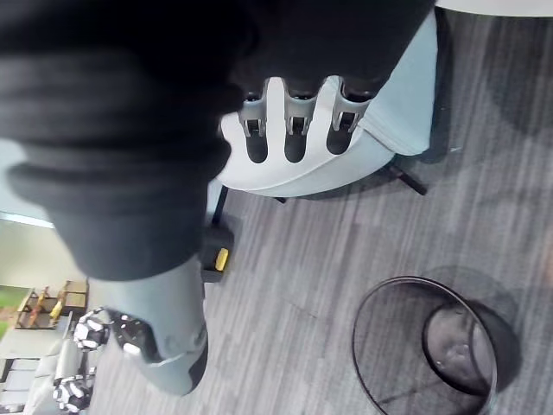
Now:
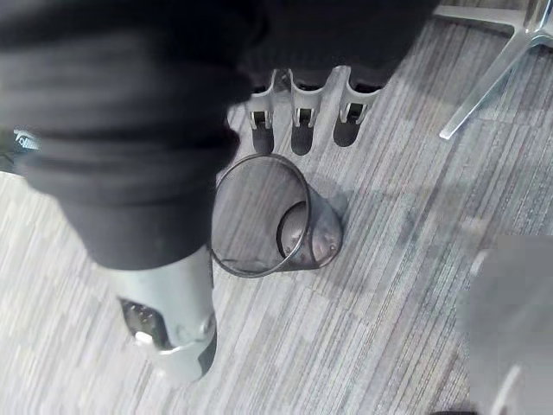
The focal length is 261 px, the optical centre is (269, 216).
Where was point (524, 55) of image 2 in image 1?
out of view
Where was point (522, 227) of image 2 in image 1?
out of view
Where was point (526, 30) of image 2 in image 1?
out of view
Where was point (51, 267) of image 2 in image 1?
hidden
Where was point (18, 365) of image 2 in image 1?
out of view
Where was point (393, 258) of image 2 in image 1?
out of view
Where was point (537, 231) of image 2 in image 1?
out of view
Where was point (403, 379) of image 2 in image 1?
out of view
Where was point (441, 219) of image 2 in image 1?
out of view
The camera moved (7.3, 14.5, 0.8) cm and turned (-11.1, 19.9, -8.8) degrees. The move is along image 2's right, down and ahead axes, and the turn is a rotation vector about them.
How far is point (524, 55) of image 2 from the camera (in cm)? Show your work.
In image 1: out of view, so can't triangulate
Depth by eye ~ 49.9 cm
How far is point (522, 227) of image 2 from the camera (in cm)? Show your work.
In image 1: out of view, so can't triangulate
Depth by eye ~ 46.4 cm
